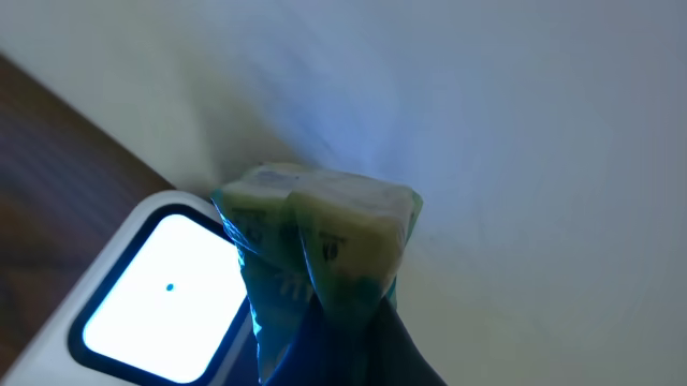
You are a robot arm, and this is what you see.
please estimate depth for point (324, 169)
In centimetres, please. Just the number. 21.3
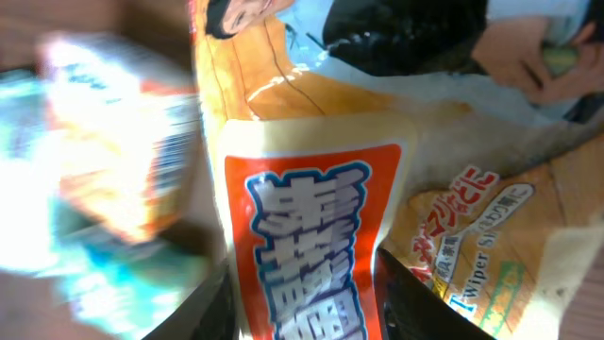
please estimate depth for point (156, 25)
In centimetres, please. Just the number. 12.3
